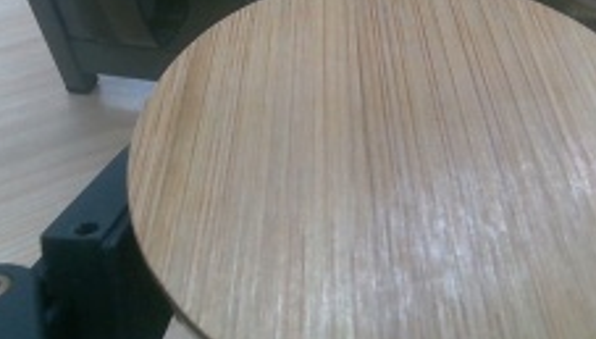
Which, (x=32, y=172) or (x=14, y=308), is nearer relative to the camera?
(x=14, y=308)

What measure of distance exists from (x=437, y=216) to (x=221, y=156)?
0.024 metres

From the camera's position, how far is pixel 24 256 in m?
0.230

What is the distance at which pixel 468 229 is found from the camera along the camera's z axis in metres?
0.056

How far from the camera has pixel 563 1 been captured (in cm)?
21.5

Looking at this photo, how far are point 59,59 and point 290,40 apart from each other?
0.779 feet

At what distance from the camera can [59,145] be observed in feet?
0.889

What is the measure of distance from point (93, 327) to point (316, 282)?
3.8 centimetres

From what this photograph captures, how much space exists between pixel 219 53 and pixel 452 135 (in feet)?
0.105

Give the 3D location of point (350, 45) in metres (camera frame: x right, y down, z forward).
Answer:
(0.007, -0.016, 0.074)

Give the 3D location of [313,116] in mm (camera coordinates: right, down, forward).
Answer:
(2, -6, 67)

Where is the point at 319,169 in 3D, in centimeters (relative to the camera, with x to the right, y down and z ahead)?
(0.2, 0.0, 6.2)

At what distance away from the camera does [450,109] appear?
66 mm

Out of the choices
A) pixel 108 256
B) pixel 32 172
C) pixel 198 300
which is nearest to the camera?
pixel 198 300

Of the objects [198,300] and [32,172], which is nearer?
[198,300]

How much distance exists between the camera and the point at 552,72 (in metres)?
0.069

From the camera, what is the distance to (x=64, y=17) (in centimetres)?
26.1

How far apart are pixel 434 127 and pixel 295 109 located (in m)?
0.016

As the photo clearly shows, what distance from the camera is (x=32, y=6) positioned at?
0.855ft

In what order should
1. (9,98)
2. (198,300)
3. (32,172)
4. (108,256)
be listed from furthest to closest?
(9,98) > (32,172) > (108,256) > (198,300)

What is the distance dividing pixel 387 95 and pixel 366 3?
19mm

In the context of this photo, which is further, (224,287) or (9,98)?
(9,98)

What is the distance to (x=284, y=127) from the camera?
6.6 centimetres
